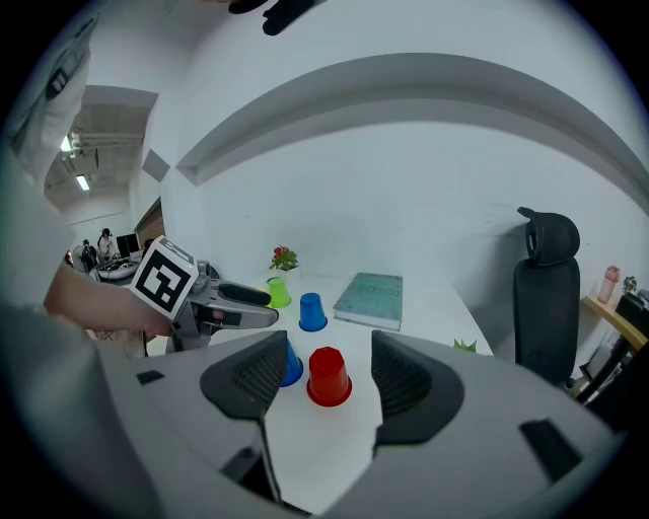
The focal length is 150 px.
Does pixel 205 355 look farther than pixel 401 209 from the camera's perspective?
No

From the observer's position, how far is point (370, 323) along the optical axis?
0.348 meters

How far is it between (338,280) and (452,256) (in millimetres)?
434

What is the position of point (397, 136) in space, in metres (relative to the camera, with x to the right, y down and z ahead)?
(0.226, -0.400, 0.404)

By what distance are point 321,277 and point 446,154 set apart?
64.4 cm

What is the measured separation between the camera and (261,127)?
557mm

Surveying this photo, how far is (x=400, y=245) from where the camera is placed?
50.9 centimetres

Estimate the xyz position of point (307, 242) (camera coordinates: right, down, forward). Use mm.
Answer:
(-86, -63, 642)

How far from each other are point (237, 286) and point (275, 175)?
0.554m

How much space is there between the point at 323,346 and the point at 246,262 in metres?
0.720

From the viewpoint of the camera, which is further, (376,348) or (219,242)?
(219,242)

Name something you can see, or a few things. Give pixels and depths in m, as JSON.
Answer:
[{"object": "red cup", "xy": [329, 376], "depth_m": 0.172}]

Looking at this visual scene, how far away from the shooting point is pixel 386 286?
1.531 feet

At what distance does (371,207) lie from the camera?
50.8 centimetres

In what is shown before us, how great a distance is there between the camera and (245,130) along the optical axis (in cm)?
56.8

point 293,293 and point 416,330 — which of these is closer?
point 416,330

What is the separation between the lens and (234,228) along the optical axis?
31.41 inches

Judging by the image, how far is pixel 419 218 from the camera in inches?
18.08
